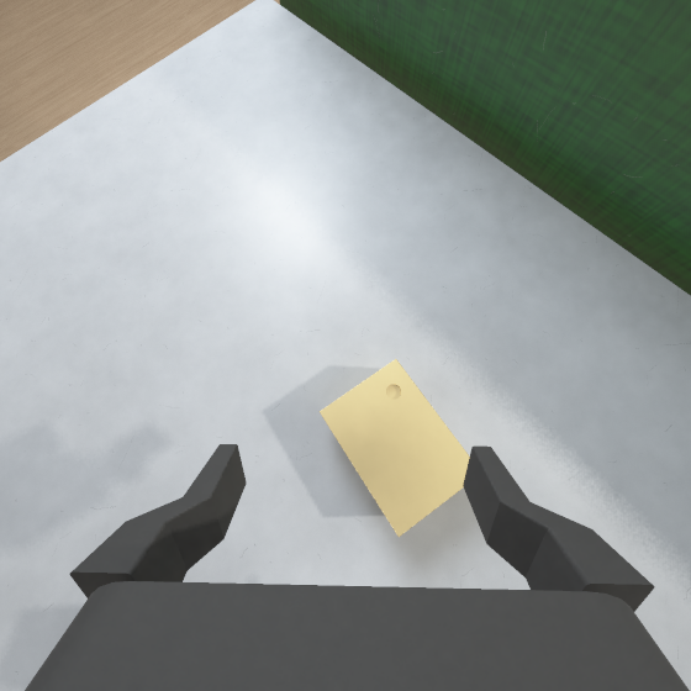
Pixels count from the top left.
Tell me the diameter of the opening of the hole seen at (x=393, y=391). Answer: 1.3 cm
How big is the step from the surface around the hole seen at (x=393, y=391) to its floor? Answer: 0.3 cm
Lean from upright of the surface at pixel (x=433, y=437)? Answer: 90 deg
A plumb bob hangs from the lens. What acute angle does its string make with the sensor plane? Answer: 75 deg
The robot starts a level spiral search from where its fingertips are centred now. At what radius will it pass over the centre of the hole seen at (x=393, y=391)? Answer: 5.1 cm
